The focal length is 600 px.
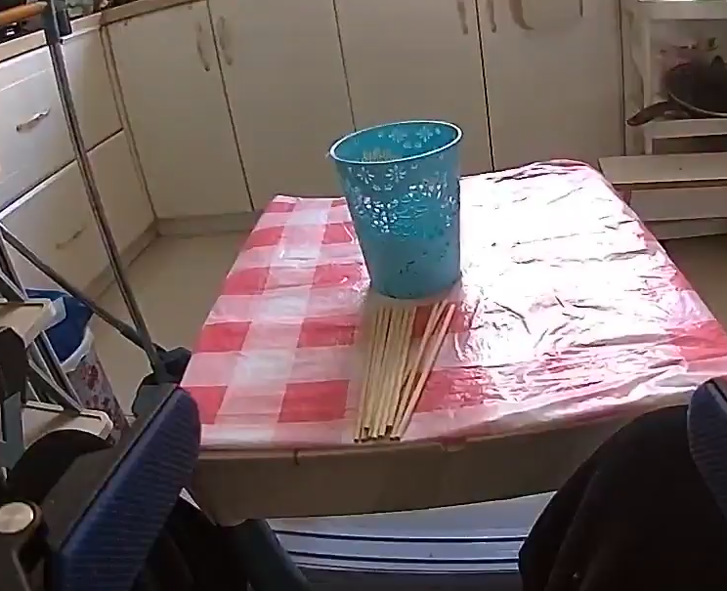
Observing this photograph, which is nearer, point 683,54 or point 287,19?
point 683,54

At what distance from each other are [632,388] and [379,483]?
0.22m

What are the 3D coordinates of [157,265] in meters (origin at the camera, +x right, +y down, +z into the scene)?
(-0.657, -0.083, 1.841)

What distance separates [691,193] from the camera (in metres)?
1.18

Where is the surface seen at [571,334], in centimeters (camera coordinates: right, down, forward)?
(18.9, 3.8, 52.9)

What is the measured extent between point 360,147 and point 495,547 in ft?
1.92

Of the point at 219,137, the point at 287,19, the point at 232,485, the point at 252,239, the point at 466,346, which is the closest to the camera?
the point at 232,485

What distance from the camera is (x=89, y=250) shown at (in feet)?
5.37

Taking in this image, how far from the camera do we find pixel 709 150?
1.25 metres

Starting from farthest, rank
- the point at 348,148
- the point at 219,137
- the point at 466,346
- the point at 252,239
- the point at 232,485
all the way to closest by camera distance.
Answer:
the point at 219,137, the point at 252,239, the point at 348,148, the point at 466,346, the point at 232,485

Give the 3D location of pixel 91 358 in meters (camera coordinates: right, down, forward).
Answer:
(-0.509, 0.128, 1.041)

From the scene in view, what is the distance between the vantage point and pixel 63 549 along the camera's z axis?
0.07 m

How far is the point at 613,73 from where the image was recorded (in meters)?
1.40

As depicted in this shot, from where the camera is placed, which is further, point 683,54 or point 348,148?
point 683,54

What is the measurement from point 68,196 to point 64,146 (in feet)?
0.47

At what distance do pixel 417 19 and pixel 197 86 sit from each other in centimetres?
68.6

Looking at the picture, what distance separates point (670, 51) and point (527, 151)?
0.49 meters

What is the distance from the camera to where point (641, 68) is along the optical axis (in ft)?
4.07

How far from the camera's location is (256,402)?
52.8cm

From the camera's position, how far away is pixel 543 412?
448 mm

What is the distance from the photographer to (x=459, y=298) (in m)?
0.62

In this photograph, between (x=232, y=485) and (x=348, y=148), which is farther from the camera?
(x=348, y=148)

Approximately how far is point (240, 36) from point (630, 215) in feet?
4.17
